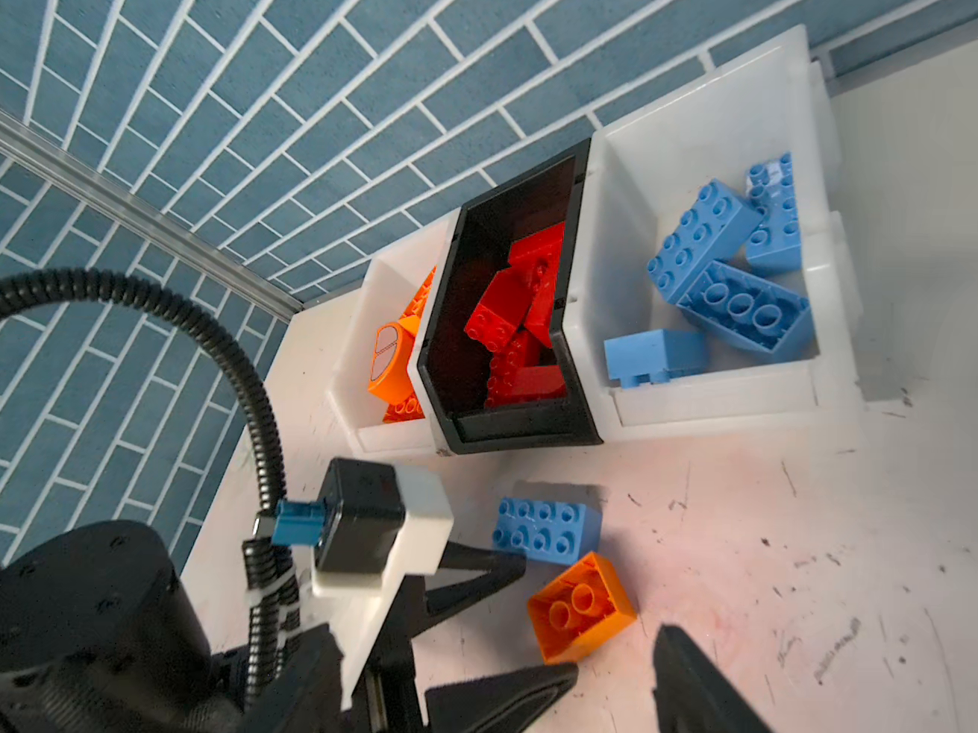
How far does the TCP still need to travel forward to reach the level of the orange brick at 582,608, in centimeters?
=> 11.7 centimeters
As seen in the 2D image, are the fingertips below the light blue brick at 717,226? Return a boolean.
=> true
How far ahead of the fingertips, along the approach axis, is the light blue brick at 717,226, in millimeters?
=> 227 millimeters
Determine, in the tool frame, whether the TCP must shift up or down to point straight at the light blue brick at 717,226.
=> up
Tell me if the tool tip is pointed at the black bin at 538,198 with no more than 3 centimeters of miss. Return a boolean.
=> false
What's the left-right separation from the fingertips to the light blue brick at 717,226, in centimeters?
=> right: 13.1 centimeters
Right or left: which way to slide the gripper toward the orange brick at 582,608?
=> right
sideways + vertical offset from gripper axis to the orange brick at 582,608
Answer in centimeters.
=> right: 5.0 centimeters / down: 13.4 centimeters
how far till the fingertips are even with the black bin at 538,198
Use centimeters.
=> 32.7 centimeters
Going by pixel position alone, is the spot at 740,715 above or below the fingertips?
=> below
